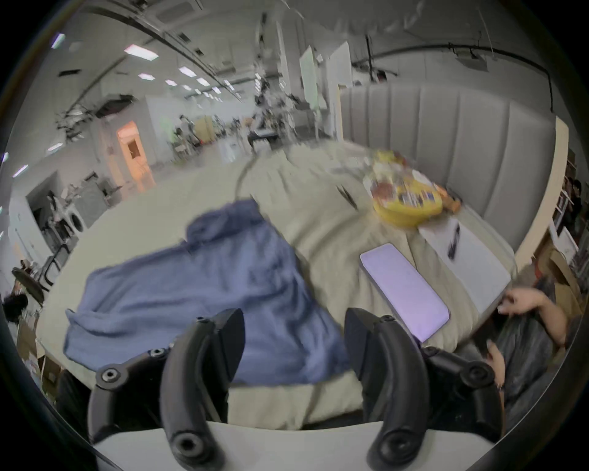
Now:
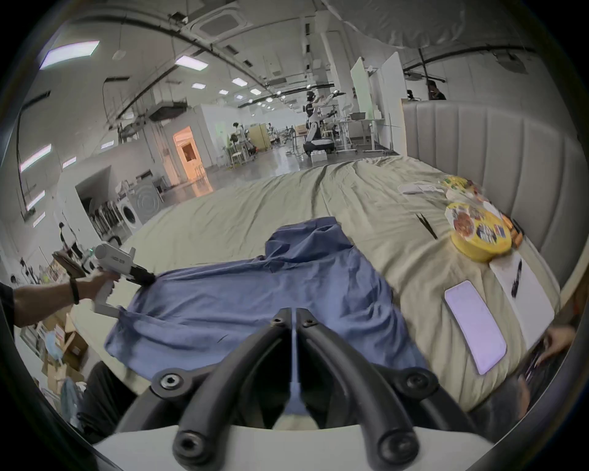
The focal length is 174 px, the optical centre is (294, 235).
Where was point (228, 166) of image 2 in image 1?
[173, 162]
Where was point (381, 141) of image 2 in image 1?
[326, 130]
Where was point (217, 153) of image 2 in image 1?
[162, 148]
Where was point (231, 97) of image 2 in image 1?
[178, 88]
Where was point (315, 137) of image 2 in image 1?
[259, 127]
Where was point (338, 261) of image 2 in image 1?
[249, 236]
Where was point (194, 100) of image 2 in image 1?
[140, 92]
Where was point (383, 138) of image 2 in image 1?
[327, 127]
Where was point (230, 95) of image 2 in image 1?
[177, 86]
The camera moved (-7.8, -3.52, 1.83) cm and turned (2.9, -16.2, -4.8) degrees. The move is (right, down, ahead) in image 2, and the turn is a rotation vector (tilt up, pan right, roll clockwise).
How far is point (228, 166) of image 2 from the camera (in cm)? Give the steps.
In image 1: (173, 162)
Lens distortion: too large to triangulate
Depth ≈ 581.7 cm
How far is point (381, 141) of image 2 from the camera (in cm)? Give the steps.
In image 1: (326, 130)
Lens distortion: too large to triangulate
Depth ≈ 331.4 cm
